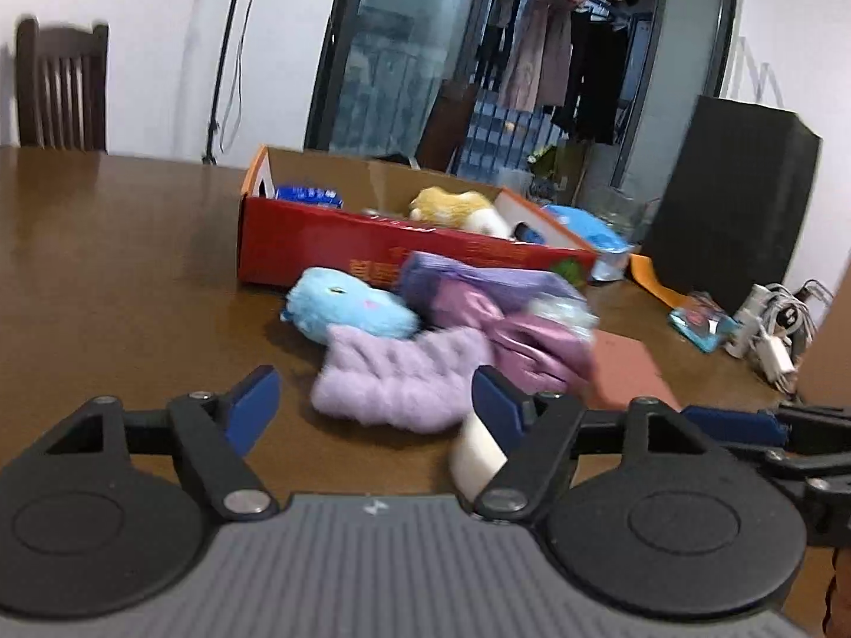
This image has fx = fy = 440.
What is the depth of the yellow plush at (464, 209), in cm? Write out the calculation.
True size: about 10.6 cm
Edge pixels: (413, 199), (499, 217)
Size in pixels = sqrt((499 - 413)^2 + (217 - 199)^2) = 88 px
Depth = focal length * true size / size in pixels = 440 * 10.6 / 88 = 53.0 cm
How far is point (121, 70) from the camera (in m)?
1.077
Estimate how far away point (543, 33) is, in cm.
272.4
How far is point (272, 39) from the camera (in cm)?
161.8
